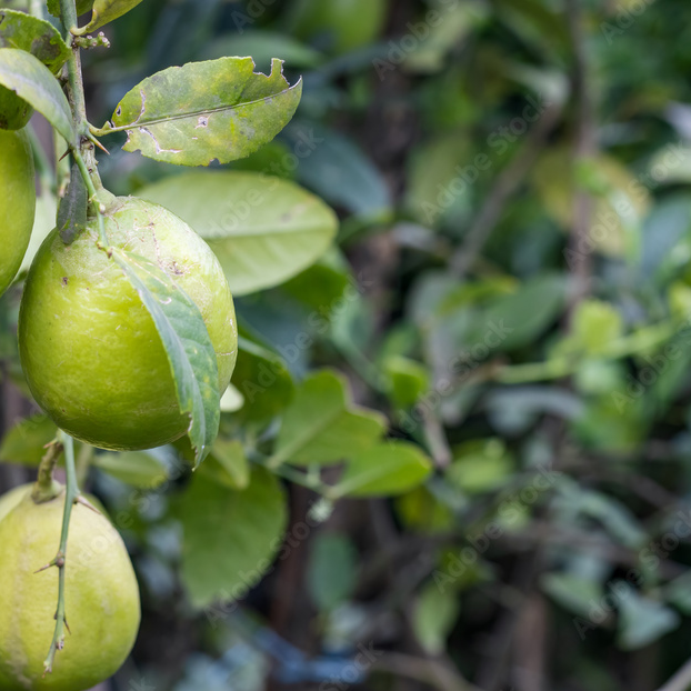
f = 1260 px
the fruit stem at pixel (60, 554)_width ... 0.004 m
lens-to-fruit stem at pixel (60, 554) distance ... 0.400 m
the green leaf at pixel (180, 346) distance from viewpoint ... 0.325 m
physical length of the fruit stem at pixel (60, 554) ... 0.073 m
